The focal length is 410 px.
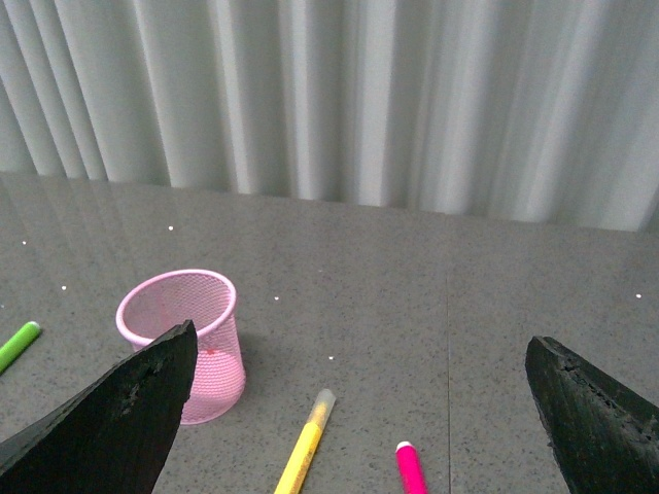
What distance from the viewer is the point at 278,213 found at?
0.659 metres

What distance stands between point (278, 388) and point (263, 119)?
46.3 cm

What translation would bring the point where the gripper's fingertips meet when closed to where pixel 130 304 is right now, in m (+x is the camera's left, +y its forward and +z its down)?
(0.164, 0.220, 0.019)

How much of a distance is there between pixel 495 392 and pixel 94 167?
77.6 cm

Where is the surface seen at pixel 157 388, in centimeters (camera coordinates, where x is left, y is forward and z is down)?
(3.4, 8.0, 2.7)

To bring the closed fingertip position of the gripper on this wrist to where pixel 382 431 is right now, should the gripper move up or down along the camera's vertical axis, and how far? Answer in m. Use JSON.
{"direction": "down", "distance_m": 0.122}

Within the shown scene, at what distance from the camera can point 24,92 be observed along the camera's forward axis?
28.30 inches

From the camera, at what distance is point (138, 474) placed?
7.7 cm

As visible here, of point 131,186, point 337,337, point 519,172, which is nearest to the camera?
point 337,337

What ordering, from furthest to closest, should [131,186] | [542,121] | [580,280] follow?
[131,186]
[542,121]
[580,280]

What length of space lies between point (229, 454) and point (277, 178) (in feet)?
1.666

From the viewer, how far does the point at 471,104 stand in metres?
0.583

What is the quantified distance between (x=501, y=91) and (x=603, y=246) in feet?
0.868

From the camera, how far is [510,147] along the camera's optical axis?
618mm

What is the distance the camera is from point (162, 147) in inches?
29.06

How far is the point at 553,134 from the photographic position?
0.576 meters

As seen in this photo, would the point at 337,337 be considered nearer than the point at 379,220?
Yes

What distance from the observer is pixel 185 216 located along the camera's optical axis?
64.4cm

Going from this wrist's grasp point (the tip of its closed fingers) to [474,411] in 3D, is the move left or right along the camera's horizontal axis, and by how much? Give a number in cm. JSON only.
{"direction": "right", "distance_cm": 11.4}

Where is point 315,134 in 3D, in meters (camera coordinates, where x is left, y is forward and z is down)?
(0.022, 0.651, -0.187)

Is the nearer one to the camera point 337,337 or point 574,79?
point 337,337

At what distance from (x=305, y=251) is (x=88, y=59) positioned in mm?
483

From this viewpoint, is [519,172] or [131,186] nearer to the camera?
[519,172]

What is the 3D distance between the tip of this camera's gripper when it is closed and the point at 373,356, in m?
0.308

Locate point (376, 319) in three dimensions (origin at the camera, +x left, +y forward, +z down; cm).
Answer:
(-5.0, 44.3, 7.3)

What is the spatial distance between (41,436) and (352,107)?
634mm

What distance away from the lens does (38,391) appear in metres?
0.360
